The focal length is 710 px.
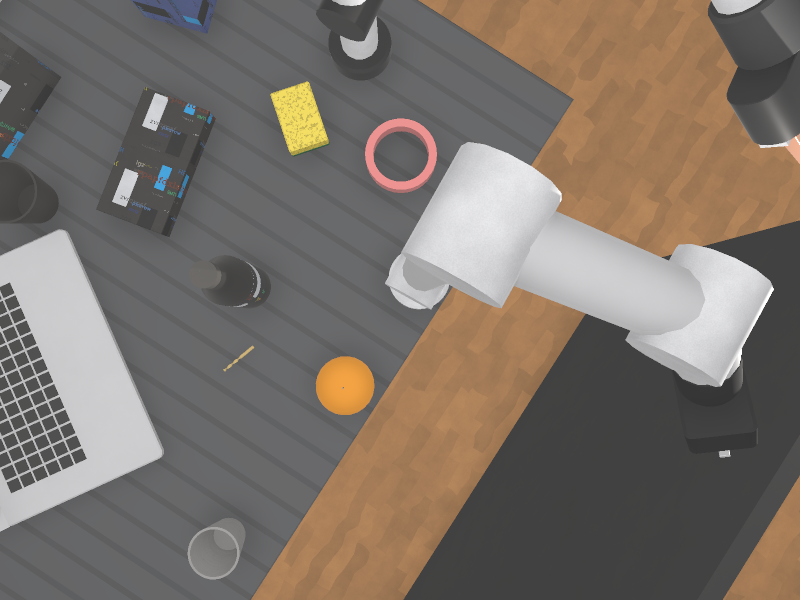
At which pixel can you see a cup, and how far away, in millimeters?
[22, 195], 985 millimeters

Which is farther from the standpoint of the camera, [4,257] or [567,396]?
[567,396]

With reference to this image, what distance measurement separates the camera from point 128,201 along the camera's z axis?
0.952 m

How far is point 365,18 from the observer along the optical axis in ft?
2.686

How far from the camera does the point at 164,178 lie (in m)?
0.953

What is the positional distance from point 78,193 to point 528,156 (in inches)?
24.75

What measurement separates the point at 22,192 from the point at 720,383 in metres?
0.929

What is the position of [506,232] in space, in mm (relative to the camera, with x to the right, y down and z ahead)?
(54, -34, 362)

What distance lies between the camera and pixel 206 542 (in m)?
0.942

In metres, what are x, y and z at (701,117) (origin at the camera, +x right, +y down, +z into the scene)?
(0.762, -0.461, 1.796)

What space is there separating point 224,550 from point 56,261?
456 mm

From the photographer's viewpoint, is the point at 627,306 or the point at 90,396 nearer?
the point at 627,306

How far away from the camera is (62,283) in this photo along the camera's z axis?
97.2 centimetres

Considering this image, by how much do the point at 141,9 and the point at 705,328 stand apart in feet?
2.866

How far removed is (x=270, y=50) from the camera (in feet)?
3.271

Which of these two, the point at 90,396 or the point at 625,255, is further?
the point at 90,396

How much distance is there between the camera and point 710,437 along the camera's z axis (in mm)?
537

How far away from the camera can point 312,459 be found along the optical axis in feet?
3.200
